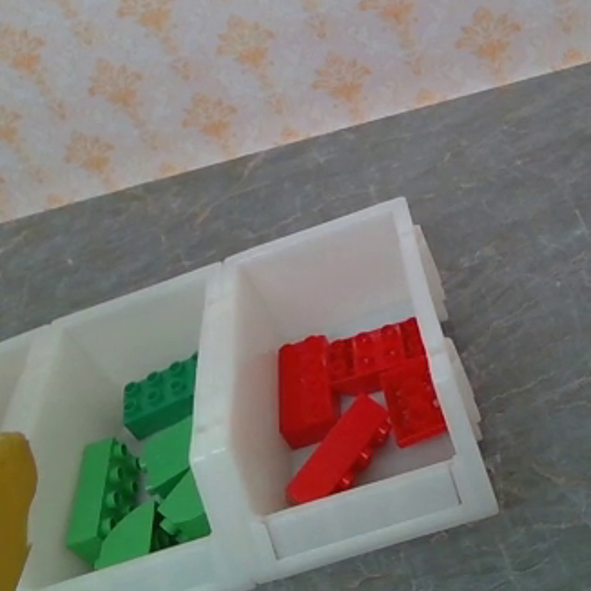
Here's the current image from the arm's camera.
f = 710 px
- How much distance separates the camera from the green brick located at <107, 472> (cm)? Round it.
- That's 40 cm.
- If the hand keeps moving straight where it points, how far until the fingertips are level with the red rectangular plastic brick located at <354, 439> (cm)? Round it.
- 21 cm.
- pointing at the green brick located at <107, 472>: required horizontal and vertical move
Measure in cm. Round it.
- 16 cm left and 24 cm down, roughly.
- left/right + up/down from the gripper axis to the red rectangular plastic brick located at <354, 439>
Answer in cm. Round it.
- Go 2 cm left and 20 cm down.
